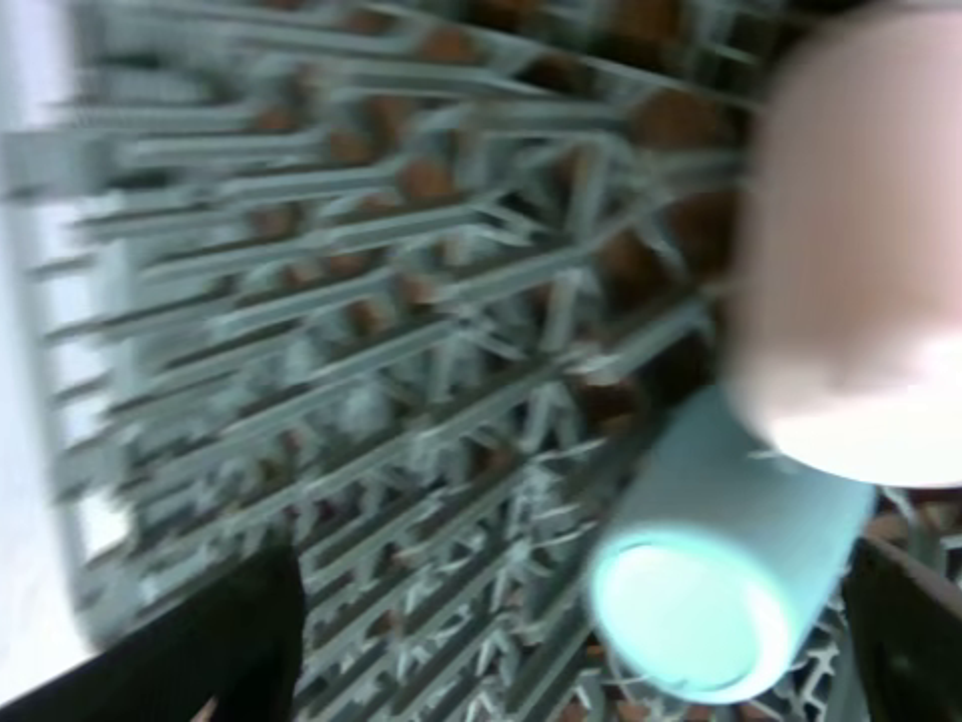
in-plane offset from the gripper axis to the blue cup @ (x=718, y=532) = 0.033 metres to the right, 0.034 metres down
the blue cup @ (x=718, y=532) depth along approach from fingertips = 0.055 metres
